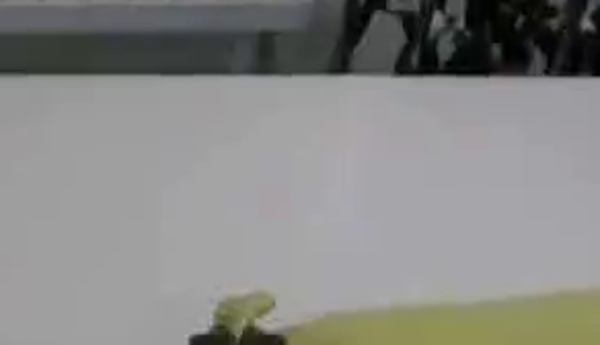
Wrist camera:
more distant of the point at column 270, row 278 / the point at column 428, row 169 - The point at column 428, row 169.
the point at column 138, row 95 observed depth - 46.7 cm.
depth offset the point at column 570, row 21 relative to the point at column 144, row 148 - 80.5 cm.
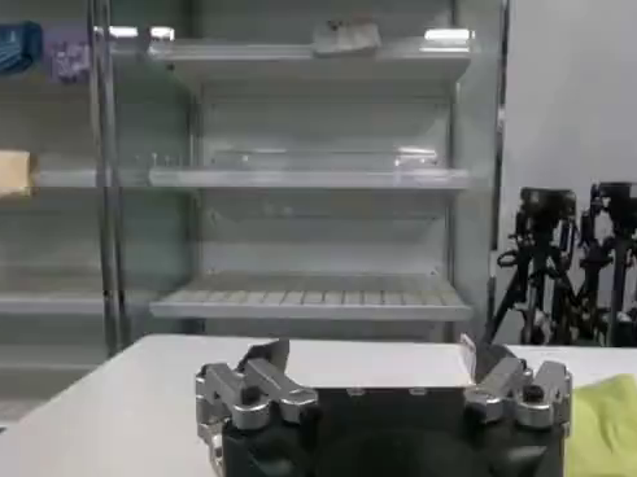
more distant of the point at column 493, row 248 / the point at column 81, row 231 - The point at column 81, row 231.
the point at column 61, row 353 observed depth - 162.5 cm.
